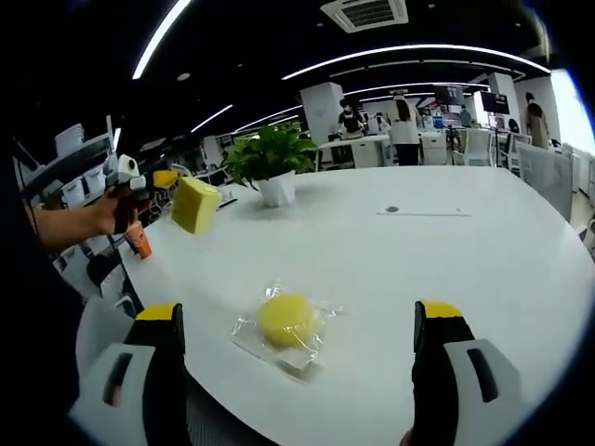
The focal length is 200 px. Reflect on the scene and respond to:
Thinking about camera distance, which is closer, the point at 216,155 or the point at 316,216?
the point at 316,216

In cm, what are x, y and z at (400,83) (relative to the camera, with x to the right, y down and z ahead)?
(320.8, -431.5, 444.8)

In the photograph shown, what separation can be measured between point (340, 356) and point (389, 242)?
0.900ft

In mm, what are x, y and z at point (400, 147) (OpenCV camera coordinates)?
(1333, -950, 2202)

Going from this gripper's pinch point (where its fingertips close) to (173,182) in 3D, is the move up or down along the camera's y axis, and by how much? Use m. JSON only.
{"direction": "up", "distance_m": 0.122}

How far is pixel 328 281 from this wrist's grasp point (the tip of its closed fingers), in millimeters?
234

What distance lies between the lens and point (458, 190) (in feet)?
1.709

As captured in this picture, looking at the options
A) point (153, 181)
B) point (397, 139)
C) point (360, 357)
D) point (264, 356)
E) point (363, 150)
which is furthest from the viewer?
point (363, 150)

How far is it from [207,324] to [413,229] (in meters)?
0.493

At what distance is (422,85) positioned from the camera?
4210mm

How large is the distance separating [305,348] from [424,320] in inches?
7.77

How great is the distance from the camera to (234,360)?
0.228 m

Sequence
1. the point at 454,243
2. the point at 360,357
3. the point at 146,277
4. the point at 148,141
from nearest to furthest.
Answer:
the point at 360,357, the point at 454,243, the point at 146,277, the point at 148,141

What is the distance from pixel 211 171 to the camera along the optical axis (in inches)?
220.80

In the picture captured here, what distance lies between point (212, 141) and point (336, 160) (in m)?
4.241

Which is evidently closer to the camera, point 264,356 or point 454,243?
point 264,356

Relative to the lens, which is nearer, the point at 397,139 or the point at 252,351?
the point at 252,351

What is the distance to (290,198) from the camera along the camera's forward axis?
80.7cm

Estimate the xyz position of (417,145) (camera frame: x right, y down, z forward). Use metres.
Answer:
(1.577, -0.982, 2.111)

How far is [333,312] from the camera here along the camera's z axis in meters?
0.281

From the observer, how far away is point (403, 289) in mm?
277

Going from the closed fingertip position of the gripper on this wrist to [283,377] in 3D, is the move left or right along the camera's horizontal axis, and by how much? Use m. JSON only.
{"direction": "left", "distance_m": 0.032}

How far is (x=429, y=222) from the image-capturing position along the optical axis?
41.9cm

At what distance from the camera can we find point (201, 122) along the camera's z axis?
502.4 centimetres

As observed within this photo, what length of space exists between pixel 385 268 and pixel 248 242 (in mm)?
398

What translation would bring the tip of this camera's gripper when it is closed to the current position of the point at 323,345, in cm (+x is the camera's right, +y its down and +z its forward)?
(2.4, 12.0, 10.3)

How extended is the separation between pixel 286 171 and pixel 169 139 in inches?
253.25
